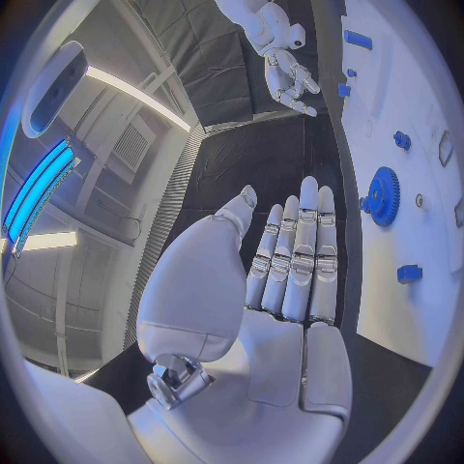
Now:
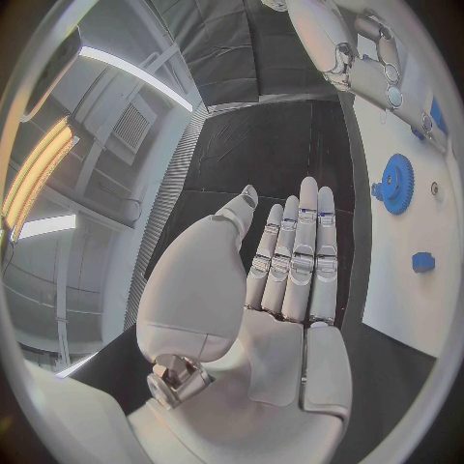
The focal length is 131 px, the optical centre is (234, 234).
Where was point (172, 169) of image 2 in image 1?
[171, 188]
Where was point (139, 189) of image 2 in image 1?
[139, 208]
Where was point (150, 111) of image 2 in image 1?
[149, 131]
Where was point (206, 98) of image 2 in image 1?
[203, 118]
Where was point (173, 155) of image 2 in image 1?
[172, 174]
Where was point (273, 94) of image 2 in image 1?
[266, 111]
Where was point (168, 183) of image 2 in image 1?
[167, 202]
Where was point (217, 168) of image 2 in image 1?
[215, 187]
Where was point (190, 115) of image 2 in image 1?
[188, 135]
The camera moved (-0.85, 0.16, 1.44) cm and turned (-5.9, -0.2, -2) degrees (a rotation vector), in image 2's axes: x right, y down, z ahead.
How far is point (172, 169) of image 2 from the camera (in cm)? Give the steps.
In image 1: (171, 188)
Lens distortion: too large to triangulate
Depth ≈ 152.9 cm
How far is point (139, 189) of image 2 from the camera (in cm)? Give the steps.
In image 1: (139, 208)
Lens distortion: too large to triangulate
Depth ≈ 164.0 cm
